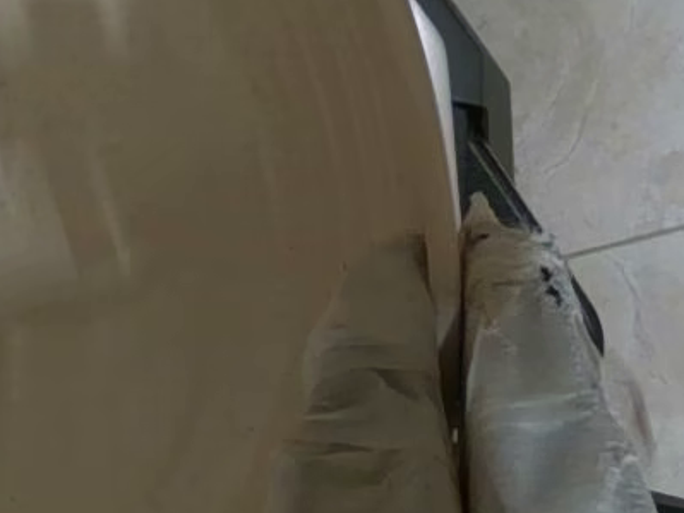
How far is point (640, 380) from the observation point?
65.4cm

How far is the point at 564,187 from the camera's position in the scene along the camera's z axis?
0.644 meters

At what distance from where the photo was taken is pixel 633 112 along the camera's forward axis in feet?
2.057

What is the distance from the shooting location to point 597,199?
64.0 centimetres

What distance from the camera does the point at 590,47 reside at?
627 mm

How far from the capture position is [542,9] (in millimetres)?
631
